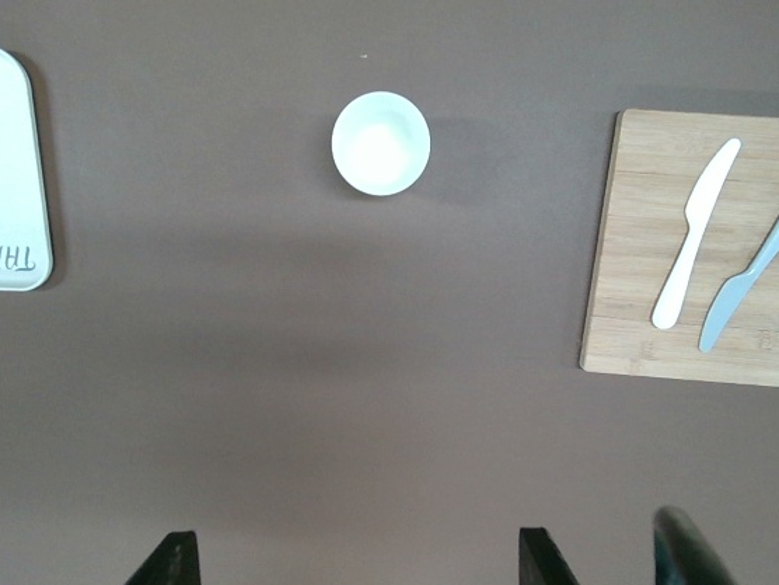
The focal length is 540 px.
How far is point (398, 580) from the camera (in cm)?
60.3
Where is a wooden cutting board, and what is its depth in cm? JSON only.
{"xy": [778, 340], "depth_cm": 50.7}
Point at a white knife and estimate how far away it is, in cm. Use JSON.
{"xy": [701, 204], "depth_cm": 47.6}
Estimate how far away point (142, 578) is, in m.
0.122
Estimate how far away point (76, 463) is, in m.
0.588
